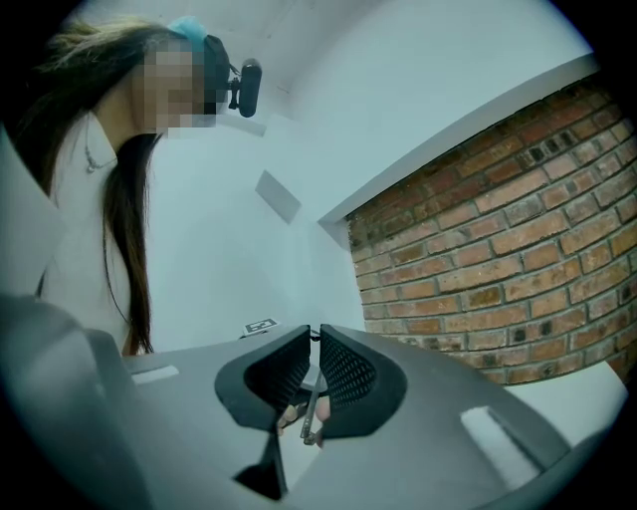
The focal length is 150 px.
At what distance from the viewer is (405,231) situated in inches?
18.97

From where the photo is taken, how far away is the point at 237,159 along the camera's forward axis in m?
0.671

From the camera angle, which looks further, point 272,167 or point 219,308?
point 272,167

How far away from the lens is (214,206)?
1.801ft

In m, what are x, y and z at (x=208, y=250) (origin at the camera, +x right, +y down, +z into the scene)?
(-0.410, -0.002, 0.491)

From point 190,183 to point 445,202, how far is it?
0.987 m

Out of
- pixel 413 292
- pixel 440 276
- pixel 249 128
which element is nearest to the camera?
pixel 440 276

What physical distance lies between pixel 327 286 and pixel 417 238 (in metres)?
0.365

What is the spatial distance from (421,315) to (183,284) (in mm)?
799

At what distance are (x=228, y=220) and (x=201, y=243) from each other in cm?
14.4

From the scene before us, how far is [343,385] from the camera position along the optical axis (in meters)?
0.069

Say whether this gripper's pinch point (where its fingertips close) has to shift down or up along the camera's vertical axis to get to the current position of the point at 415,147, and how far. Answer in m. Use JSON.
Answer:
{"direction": "up", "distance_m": 0.336}

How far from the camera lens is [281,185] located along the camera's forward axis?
0.600 m

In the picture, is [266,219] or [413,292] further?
[266,219]

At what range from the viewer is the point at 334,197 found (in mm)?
549

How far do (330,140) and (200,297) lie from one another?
0.810 meters

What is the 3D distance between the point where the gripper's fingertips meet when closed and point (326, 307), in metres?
0.463

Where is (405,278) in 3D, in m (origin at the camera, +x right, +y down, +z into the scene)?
(0.300, 0.093, 0.465)

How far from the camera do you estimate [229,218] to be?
57.0 cm

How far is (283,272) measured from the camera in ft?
2.008

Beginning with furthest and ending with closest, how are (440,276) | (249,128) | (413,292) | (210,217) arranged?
1. (249,128)
2. (210,217)
3. (413,292)
4. (440,276)

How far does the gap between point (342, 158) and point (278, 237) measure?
1.391ft

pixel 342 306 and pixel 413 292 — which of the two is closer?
pixel 413 292

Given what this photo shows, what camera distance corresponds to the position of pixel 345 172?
1.661ft

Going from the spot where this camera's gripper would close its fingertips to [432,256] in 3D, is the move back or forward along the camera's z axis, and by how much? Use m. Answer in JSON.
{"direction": "forward", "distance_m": 0.294}

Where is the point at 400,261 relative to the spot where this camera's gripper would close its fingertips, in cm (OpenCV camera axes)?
(29.9, -1.7, 38.1)

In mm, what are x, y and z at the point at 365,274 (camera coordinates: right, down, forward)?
(201, 97, 607)
